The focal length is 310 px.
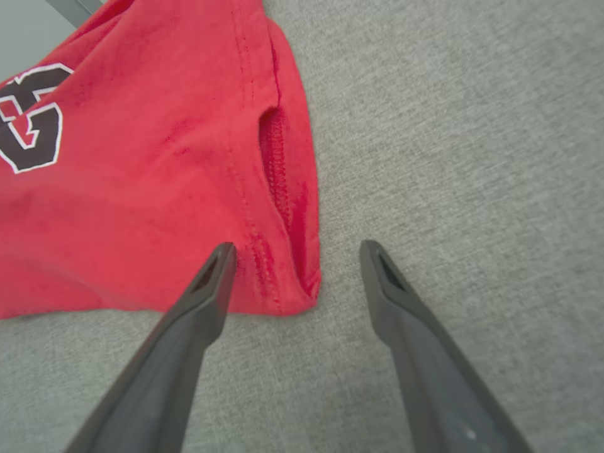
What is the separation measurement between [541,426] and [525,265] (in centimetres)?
4.1

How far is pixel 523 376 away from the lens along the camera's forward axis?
0.082 m

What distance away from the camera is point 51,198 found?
0.150m

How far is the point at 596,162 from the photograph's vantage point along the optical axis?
9.1 cm

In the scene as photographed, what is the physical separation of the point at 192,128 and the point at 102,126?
0.067 m

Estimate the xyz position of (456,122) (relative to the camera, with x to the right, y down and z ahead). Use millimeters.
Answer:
(53, -36, 109)

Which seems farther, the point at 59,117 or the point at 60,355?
the point at 59,117

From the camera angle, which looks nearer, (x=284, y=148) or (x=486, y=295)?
(x=486, y=295)

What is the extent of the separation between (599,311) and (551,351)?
0.016 metres

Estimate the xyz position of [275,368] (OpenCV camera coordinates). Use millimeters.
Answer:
(-9, 47, 102)

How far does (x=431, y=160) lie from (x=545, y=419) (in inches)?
3.09

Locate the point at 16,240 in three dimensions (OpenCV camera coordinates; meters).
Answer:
(-0.152, 0.007, 0.155)

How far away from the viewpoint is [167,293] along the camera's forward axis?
0.121 metres

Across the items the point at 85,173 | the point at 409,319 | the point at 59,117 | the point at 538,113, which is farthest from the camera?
the point at 59,117

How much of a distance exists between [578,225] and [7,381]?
24.5cm

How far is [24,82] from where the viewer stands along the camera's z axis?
0.642 ft

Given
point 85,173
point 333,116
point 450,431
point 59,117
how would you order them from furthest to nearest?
point 59,117 → point 85,173 → point 333,116 → point 450,431

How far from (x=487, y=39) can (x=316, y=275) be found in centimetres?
10.7

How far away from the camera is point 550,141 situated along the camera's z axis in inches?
3.82

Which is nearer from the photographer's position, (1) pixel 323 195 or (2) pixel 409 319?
(2) pixel 409 319

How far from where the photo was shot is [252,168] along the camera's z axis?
0.115 metres

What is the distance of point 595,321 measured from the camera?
8.0 cm

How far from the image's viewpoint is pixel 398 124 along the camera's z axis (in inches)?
4.57
